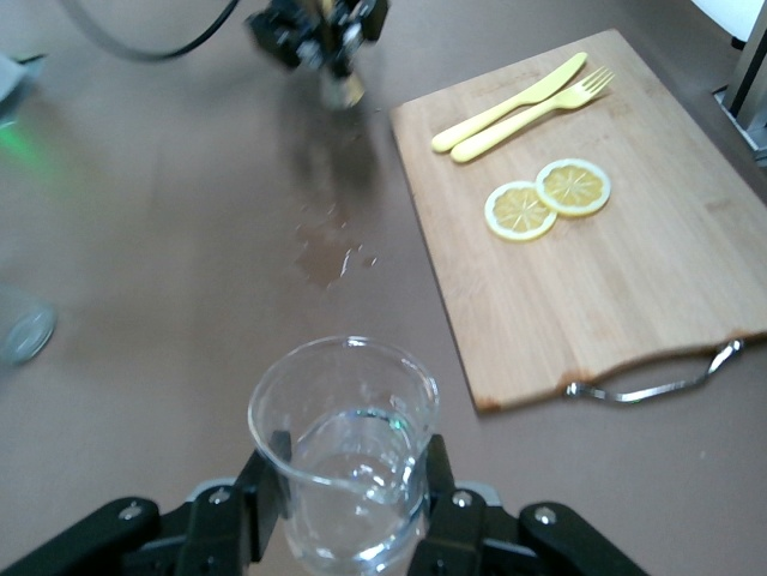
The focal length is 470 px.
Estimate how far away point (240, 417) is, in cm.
38.2
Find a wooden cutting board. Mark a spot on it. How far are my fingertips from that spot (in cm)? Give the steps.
Where the fingertips would meet: pixel (355, 458), depth ≈ 16.4 cm
Wooden cutting board: pixel (671, 276), depth ≈ 32.2 cm
Ahead = object depth − fingertip depth = 32.2 − 16.4 = 15.8 cm
Right of the fingertips ≈ 21.1 cm
Down from the fingertips ≈ -6.9 cm
Total distance = √(ahead² + right² + down²) = √(15.8² + 21.1² + (-6.9)²) = 27.2 cm
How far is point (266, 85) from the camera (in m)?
0.598
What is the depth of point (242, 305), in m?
0.437
